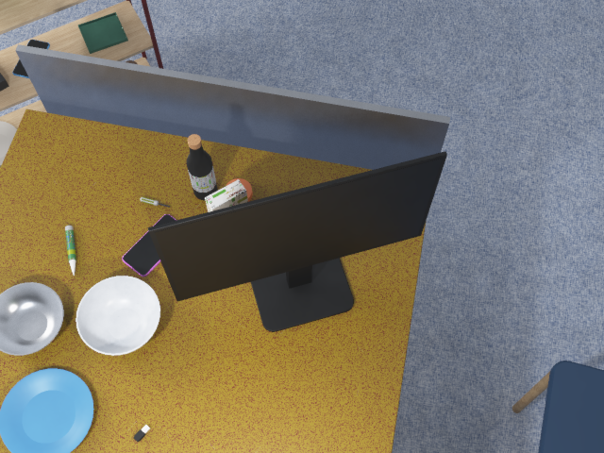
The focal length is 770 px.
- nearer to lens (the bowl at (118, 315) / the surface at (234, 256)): the surface at (234, 256)
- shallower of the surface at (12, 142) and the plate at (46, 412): the plate at (46, 412)
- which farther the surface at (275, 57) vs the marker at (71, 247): the surface at (275, 57)
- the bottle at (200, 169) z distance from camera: 1.8 m
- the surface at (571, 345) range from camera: 2.5 m
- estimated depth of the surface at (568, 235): 2.7 m
